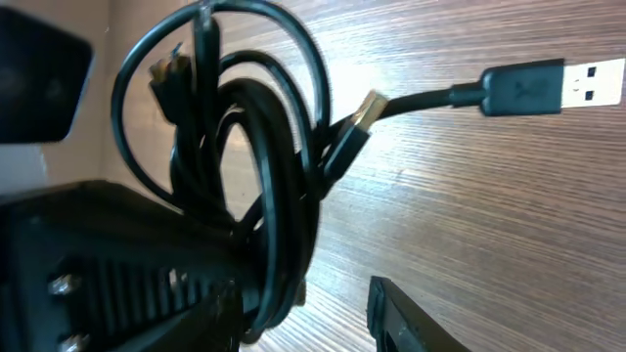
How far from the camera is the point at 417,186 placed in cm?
25.7

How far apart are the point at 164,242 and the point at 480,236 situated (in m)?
0.212

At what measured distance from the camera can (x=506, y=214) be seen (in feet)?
0.710

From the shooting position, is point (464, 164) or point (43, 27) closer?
point (43, 27)

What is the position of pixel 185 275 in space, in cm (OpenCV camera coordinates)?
(-4.1, 3.3, 10.4)

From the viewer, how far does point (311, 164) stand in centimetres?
10.7

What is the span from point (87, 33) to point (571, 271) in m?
0.872

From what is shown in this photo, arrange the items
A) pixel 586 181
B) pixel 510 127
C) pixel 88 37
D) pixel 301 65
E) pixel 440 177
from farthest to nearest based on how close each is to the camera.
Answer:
1. pixel 88 37
2. pixel 301 65
3. pixel 440 177
4. pixel 510 127
5. pixel 586 181

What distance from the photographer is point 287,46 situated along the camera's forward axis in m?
0.349

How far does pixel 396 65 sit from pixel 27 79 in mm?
241

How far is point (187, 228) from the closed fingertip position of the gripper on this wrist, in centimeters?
5.3

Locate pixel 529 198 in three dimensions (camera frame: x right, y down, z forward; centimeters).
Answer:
(14.5, 1.6, 20.8)

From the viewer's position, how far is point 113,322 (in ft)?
0.334

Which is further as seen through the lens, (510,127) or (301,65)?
(301,65)

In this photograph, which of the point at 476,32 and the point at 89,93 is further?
the point at 89,93

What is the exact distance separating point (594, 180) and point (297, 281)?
7.69 inches

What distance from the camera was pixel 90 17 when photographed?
2.190 feet

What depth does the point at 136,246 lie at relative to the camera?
0.100m

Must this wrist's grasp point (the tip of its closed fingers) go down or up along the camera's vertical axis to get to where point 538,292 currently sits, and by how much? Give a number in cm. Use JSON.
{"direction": "down", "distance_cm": 4.2}

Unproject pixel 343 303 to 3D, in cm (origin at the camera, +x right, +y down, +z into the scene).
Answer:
(3.3, 12.3, 30.4)

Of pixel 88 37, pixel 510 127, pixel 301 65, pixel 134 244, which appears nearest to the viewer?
pixel 134 244

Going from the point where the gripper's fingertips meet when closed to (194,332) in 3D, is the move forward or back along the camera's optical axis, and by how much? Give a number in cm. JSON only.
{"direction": "back", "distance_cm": 3.4}

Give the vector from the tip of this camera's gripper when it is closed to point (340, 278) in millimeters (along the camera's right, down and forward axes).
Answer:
(30, 64, 211)

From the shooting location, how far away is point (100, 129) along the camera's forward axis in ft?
2.360

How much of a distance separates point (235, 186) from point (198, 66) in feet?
0.960

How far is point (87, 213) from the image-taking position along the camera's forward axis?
10.3cm

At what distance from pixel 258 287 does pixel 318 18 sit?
292 millimetres
